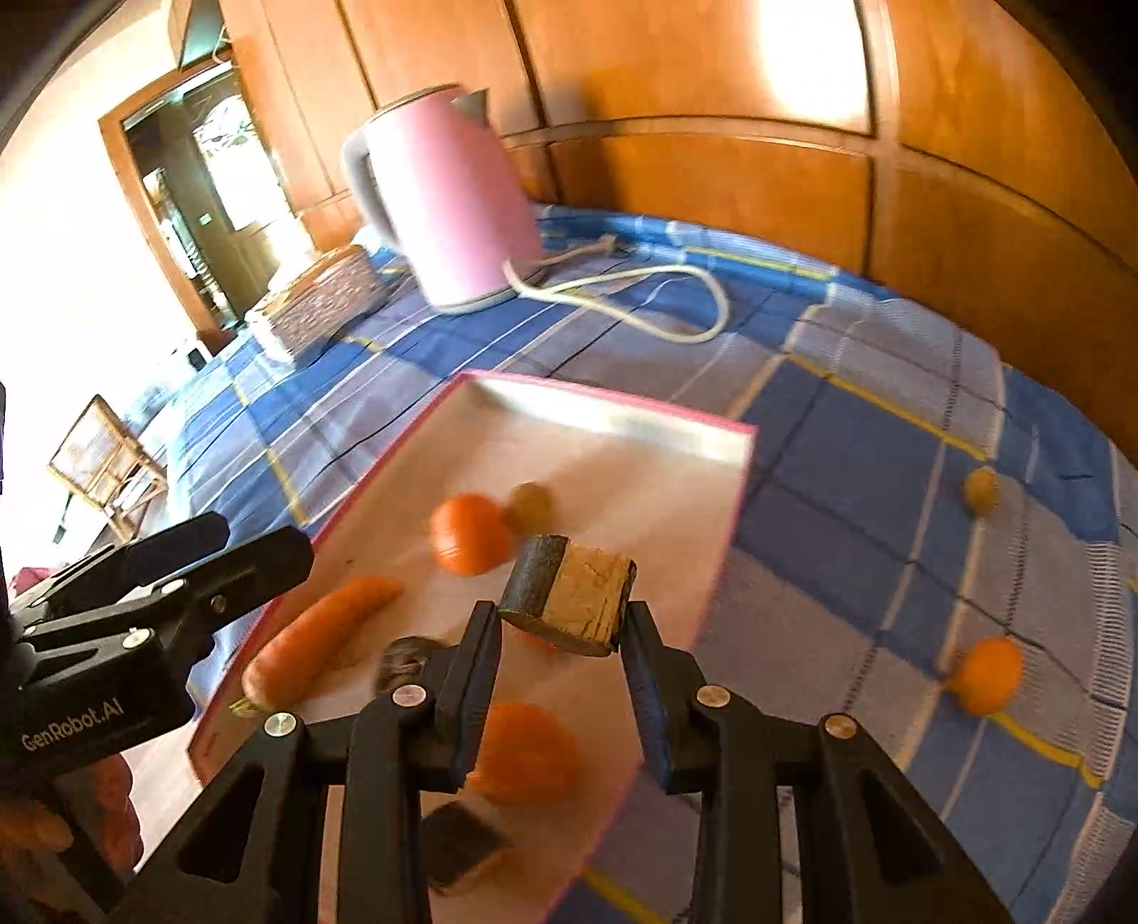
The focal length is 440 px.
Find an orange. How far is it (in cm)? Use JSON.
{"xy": [471, 540], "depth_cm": 19.9}
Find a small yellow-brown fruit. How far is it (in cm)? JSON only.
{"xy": [527, 502], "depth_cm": 21.7}
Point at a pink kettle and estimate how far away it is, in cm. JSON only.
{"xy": [444, 200], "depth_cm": 32.7}
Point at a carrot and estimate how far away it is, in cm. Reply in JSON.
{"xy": [282, 672], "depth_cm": 16.7}
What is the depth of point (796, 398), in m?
0.25
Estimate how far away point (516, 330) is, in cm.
36.2
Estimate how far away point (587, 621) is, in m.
0.10
